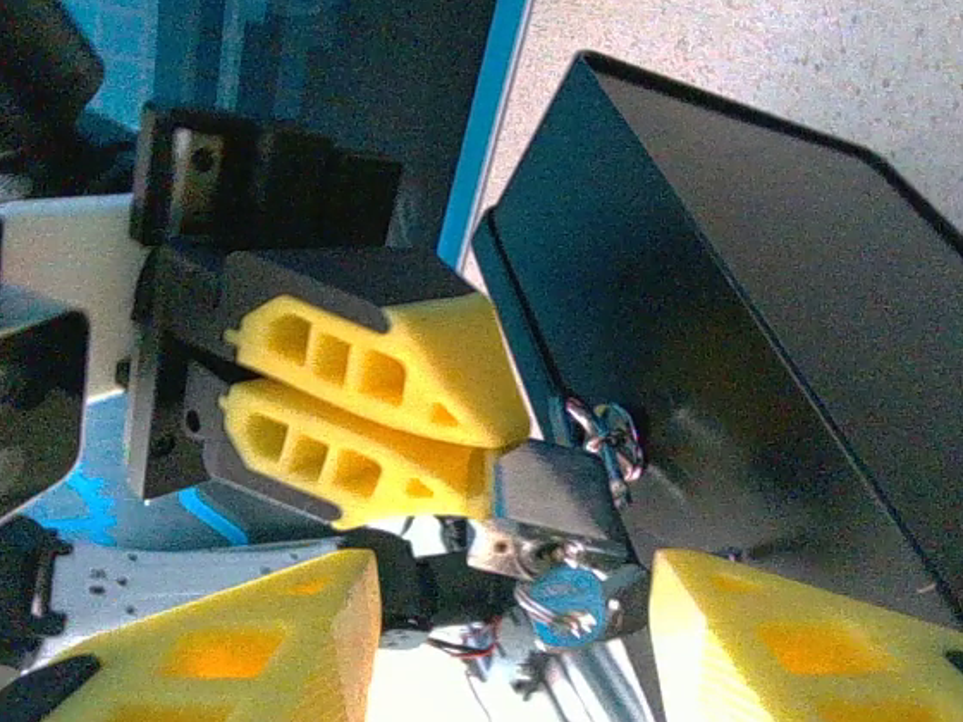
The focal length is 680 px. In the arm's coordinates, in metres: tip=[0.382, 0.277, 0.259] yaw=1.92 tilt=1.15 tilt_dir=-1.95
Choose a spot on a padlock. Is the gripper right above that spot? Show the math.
Padlock: pixel (554, 495)
Where the gripper would land: (839, 545)
Error right in the picture: about -0.031 m
Error up in the picture: about 0.010 m
Picture right, in the arm's axes = (cos(yaw), sin(yaw)) = (cos(1.92), sin(1.92)) = (-0.342, 0.940)
Picture up, in the arm's axes = (-sin(yaw), cos(yaw)) = (-0.940, -0.342)
Move = error right * picture right + error up * picture up = -0.031 * (-0.342, 0.940) + 0.010 * (-0.940, -0.342) = (0.001, -0.033) m
Goal = tip + move = (0.382, 0.277) + (0.001, -0.033) = (0.383, 0.244) m
Length of the move = sqrt(0.001^2 + (-0.033)^2) = 0.033 m
Lined up (within 0.02 m)? 0.033 >= 0.02, so no
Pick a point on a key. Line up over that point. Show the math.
Key: pixel (566, 599)
Where the gripper would land: (839, 545)
Error right in the picture: about -0.022 m
Error up in the picture: about -0.008 m
Picture right, in the arm's axes = (cos(yaw), sin(yaw)) = (cos(1.92), sin(1.92)) = (-0.342, 0.940)
Picture up, in the arm's axes = (-sin(yaw), cos(yaw)) = (-0.940, -0.342)
Move = error right * picture right + error up * picture up = -0.022 * (-0.342, 0.940) + (-0.008) * (-0.940, -0.342) = (0.015, -0.018) m
Goal = tip + move = (0.382, 0.277) + (0.015, -0.018) = (0.397, 0.259) m
Length of the move = sqrt(0.015^2 + (-0.018)^2) = 0.023 m
Lined up before moving (within 0.02 m)? 0.023 >= 0.02, so no
